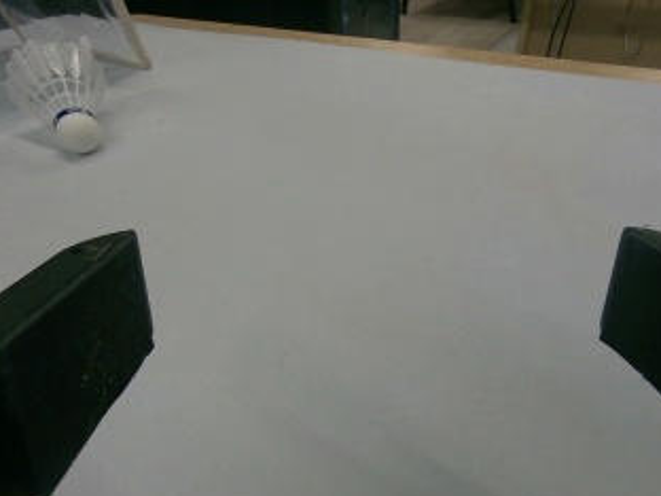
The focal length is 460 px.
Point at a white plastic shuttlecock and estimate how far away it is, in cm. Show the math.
Location: (54, 71)
Endpoints: (11, 93), (100, 99)
Apparent size = √((100 - 11)² + (99 - 93)²) = 89 px
Actual size ≈ 5.8 cm
Depth = focal length × actual size / apparent size = 460 × 5.8 / 89 = 30.0 cm
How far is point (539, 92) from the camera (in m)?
0.34
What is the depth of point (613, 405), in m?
0.14
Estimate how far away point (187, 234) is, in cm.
23.0
